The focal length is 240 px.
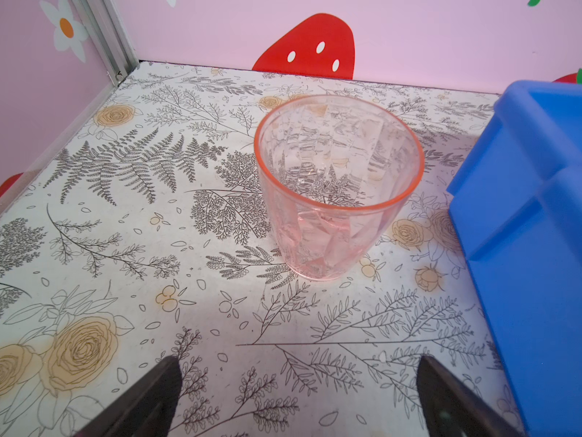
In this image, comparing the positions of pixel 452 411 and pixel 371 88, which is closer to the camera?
pixel 452 411

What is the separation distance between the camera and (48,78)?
0.304 metres

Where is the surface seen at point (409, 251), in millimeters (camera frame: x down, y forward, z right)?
(25, 192, 95)

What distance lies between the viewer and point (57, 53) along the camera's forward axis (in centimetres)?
31.6

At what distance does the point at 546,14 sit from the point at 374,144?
38.1cm

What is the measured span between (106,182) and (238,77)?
0.215 meters

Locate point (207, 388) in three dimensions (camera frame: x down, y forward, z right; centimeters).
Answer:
(9.1, 13.9, -4.8)

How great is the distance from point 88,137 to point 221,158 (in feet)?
0.467

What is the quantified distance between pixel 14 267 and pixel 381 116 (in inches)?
10.49

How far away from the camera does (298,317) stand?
162 mm

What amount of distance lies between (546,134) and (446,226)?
0.327ft

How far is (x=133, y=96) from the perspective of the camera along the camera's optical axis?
312 millimetres

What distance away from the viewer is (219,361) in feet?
0.482

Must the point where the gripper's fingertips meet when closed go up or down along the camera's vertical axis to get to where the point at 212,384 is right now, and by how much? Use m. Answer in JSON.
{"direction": "down", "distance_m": 0.035}

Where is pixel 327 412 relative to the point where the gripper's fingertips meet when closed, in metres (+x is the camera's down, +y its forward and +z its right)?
(0.047, 0.040, 0.018)

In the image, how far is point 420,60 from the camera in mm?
364

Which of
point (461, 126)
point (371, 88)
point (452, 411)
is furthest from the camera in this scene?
point (371, 88)

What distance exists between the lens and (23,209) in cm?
21.1

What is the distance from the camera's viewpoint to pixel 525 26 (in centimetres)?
32.3

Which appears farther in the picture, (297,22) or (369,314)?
(297,22)

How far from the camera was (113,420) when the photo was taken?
66 mm

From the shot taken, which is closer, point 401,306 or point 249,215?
point 401,306

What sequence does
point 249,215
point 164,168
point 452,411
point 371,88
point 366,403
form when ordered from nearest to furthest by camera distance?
point 452,411 → point 366,403 → point 249,215 → point 164,168 → point 371,88

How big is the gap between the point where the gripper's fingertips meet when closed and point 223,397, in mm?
73

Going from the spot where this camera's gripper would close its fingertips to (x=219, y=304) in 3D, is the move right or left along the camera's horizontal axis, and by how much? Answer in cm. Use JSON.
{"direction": "left", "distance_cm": 5.2}

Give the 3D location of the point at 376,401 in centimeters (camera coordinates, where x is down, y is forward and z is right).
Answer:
(9.9, 13.5, 5.0)

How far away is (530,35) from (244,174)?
42.6cm
